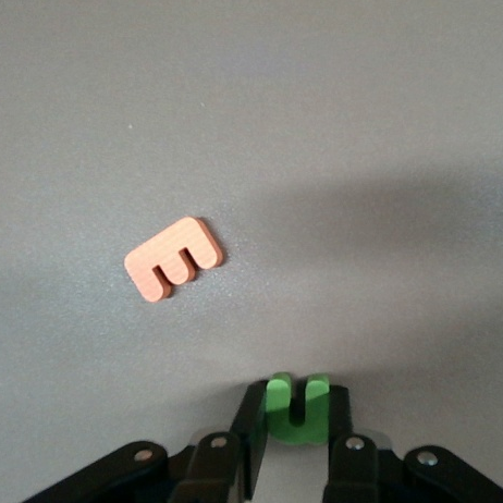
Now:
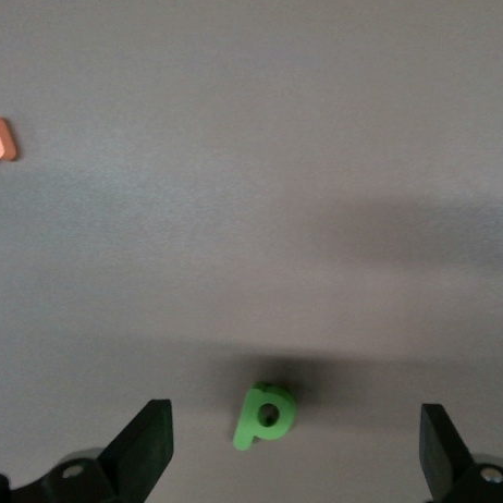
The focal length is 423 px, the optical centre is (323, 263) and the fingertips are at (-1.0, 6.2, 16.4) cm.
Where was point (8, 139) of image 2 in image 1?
[213, 242]
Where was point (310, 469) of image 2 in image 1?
out of view
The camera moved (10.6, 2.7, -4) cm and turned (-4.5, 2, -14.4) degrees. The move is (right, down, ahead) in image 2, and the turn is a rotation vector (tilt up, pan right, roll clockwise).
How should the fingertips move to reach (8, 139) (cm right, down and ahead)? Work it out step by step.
Match in image 1: (213, 242)
Lens distortion: small
With the camera's turn undone = (213, 242) rotated by (4.5, -2, 14.4) degrees = (209, 179)
Shift in x = 209 − 8 = 201 px
Pixels from centre = 209 − 323 = -114 px
Depth = (focal length × move right − pixels from centre × move ahead) / shift = (423 × 10.6 − (-114) × (-4)) / 201 = (4483.8 − 456) / 201 = 4027.8 / 201 = 20.0 cm
Right of the camera ≈ -15.1 cm
Down from the camera ≈ -5.9 cm
Offset = (right, down, depth) − fingertips = (-15.1, -5.9, 20.0) − (-1.0, 6.2, 16.4) = (-14.1, -12.1, 3.6) cm
Would closing now pinch that exact spot? no
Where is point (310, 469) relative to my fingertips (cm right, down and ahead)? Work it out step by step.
Match in image 1: out of view, so can't triangulate
Estimated depth ≈ 21.0 cm
Right of the camera = (x − centre x) × depth / focal length = (310 − 323) × 21.0 / 423 = -0.6 cm
Down from the camera = (y − centre y) × depth / focal length = (469 − 263) × 21.0 / 423 = 10.2 cm
Offset = (right, down, depth) − fingertips = (-0.6, 10.2, 21.0) − (-1.0, 6.2, 16.4) = (0.4, 4.0, 4.6) cm
Would closing now pinch that exact spot? no
